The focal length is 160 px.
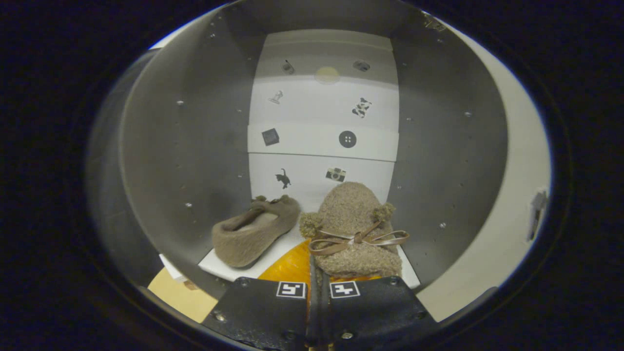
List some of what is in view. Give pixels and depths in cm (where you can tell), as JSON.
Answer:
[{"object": "fuzzy tan shoe", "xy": [353, 214]}, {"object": "shoe cabinet", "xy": [195, 146], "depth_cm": 18.4}, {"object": "white shelf floor", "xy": [217, 265], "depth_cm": 16.0}, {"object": "pale open cabinet door", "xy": [507, 234]}, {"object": "back panel", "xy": [321, 107], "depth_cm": 30.7}, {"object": "small dark fitting", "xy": [536, 214]}]

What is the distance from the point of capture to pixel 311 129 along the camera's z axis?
1.050 feet

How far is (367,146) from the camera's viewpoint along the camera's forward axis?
31.9cm

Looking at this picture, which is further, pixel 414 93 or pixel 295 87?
pixel 295 87

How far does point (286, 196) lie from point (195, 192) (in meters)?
0.19

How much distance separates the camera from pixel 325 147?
0.33m

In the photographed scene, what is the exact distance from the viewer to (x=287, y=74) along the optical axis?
0.952 ft

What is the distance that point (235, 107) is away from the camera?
26.5 cm

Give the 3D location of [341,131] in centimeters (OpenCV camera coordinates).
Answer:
(5.3, -11.2, 31.7)

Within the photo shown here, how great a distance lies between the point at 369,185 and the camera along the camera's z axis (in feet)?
1.12

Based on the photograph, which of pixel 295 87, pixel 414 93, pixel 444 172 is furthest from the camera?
pixel 295 87

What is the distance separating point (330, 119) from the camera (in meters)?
0.31

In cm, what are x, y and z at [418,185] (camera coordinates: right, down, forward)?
(17.1, 1.4, 22.4)

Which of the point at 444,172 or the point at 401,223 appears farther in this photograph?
the point at 401,223

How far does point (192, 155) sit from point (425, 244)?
1.264 feet

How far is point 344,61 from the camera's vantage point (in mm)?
271

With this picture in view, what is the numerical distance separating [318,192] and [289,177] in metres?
0.07

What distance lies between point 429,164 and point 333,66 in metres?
0.32
